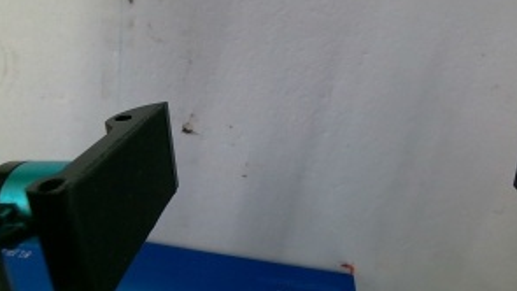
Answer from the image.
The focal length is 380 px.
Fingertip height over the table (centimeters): 10.1
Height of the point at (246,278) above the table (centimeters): 1.9
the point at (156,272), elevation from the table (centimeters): 2.2
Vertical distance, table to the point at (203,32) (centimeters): 0.0
